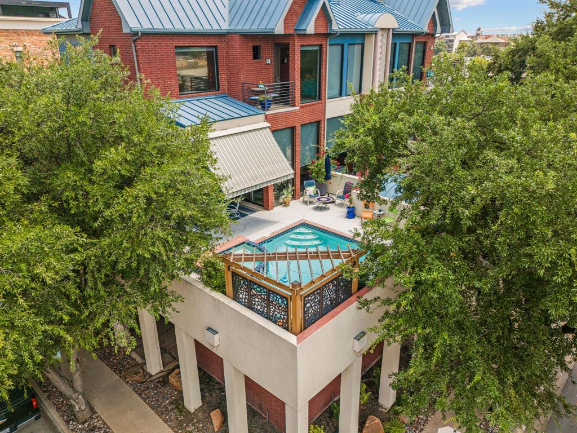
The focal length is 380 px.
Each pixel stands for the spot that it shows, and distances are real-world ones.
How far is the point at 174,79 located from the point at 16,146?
10.9 m

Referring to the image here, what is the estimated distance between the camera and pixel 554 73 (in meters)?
21.4

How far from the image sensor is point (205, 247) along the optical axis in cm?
1162

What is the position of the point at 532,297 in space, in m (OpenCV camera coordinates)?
(5.82, 1.93, 9.11)

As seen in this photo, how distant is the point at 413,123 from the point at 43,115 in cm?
945

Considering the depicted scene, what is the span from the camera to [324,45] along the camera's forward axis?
21.8m

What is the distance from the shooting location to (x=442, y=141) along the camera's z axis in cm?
920

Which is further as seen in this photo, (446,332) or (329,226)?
(329,226)

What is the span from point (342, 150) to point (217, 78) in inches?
425

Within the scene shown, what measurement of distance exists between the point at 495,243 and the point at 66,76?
443 inches

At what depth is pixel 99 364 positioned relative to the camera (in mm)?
16906

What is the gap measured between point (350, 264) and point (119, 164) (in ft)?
21.8

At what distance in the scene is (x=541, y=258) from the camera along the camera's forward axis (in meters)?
7.35

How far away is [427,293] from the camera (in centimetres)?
873

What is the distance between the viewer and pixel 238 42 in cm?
1975

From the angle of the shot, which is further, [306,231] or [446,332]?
[306,231]

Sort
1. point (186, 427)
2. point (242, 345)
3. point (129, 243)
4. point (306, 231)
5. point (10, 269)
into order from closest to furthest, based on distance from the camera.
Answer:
point (10, 269), point (129, 243), point (242, 345), point (186, 427), point (306, 231)

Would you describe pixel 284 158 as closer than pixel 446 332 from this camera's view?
No

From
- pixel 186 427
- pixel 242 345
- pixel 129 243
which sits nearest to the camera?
pixel 129 243

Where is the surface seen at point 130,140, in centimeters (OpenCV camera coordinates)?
(-411, -199, 993)

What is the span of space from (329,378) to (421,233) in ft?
15.9

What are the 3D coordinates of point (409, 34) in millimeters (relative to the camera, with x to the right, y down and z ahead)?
(9284, -13894, 29188)

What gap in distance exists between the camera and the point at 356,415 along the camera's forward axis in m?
13.1
